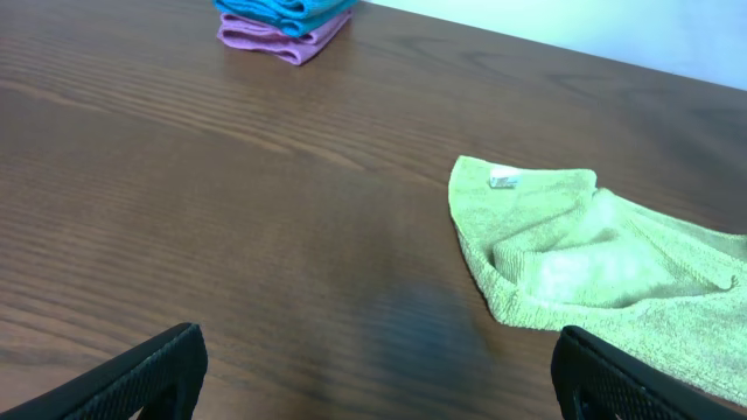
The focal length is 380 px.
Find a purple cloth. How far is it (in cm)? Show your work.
Location: (245, 34)
Endpoints: (222, 41), (333, 37)
Span in the image = sqrt((333 - 222)^2 + (41 - 37)^2) = 111 px
Actual span: about 12.4 cm
Distance = focal length * actual span / span in the image = 380 * 12.4 / 111 = 42.5 cm
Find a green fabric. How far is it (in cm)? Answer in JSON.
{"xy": [585, 261], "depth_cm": 29.1}
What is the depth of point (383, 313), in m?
0.238
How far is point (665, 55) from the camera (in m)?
0.558
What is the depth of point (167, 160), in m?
0.293
